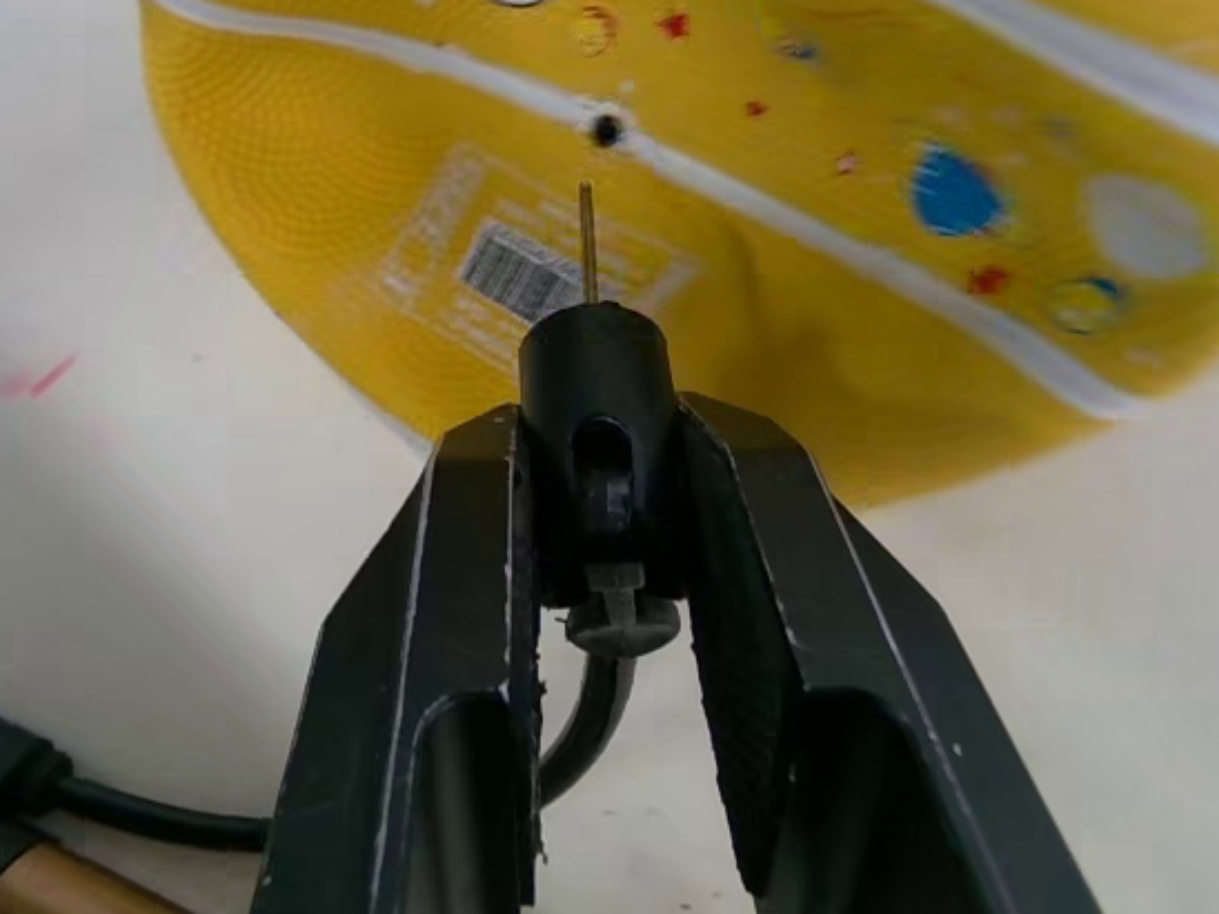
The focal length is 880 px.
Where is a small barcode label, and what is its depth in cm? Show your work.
Location: (508, 267)
Endpoints: (506, 308), (540, 245)
Size in pixels = sqrt((540 - 506)^2 + (308 - 245)^2) = 72 px
Real size ≈ 1.2 cm
Depth = focal length * real size / size in pixels = 880 * 1.2 / 72 = 14.7 cm
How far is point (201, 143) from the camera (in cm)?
15.2
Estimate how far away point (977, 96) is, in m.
0.102
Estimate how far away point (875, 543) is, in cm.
6.9
